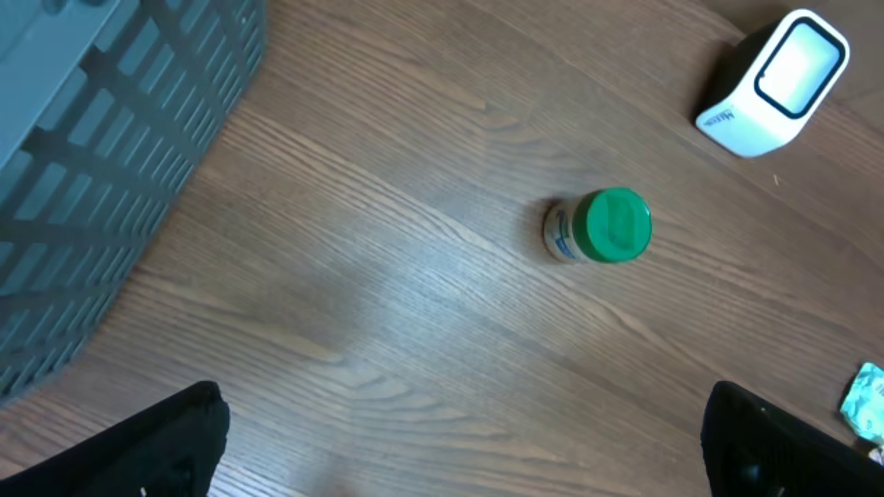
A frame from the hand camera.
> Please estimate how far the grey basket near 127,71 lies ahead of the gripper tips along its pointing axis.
Depth-wise, along the approach, the grey basket near 127,71 lies in front of the fingers by 5.3 in.
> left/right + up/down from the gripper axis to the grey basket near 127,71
The alignment correction needed for the grey basket near 127,71 in the end effector's frame is 5.3 in to the left and 2.3 in up.
